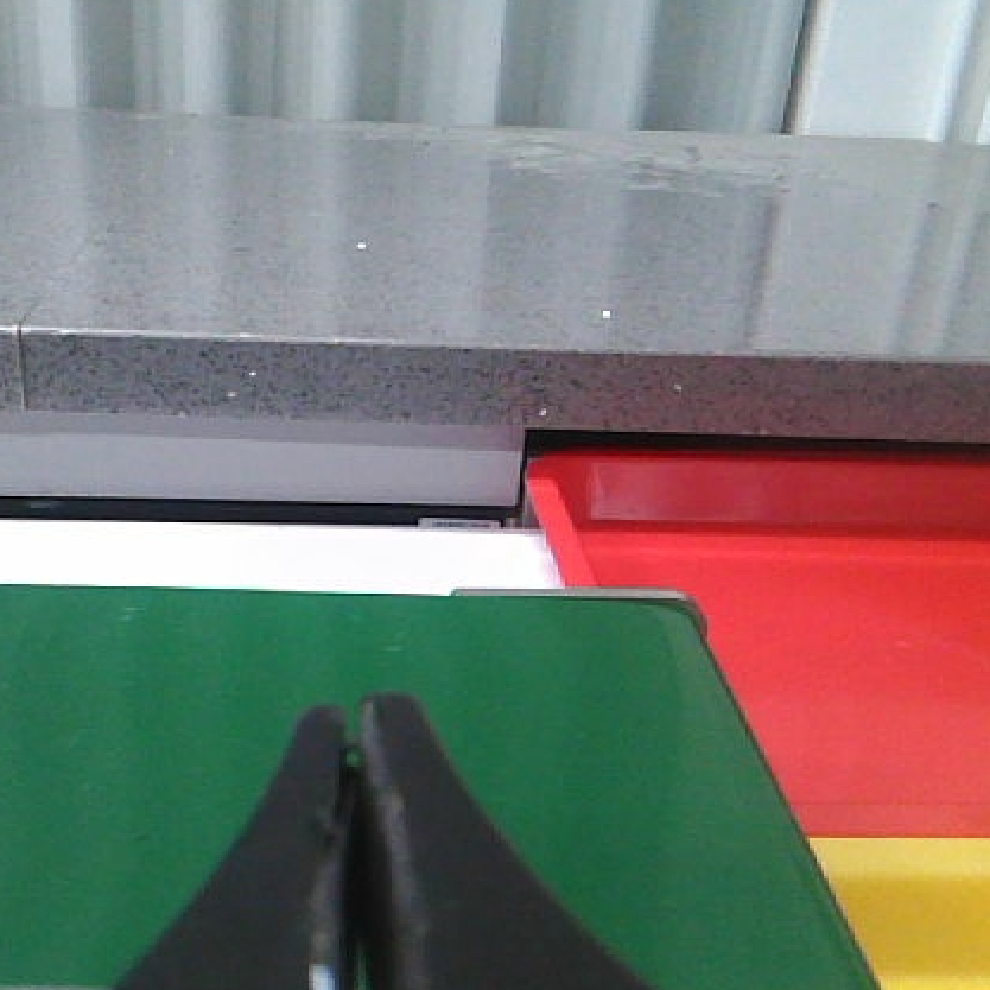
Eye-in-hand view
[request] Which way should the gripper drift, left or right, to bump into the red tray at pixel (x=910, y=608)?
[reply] right
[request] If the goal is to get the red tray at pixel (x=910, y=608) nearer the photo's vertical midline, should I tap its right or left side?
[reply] right
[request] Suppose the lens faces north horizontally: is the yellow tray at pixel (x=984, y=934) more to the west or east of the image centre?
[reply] east
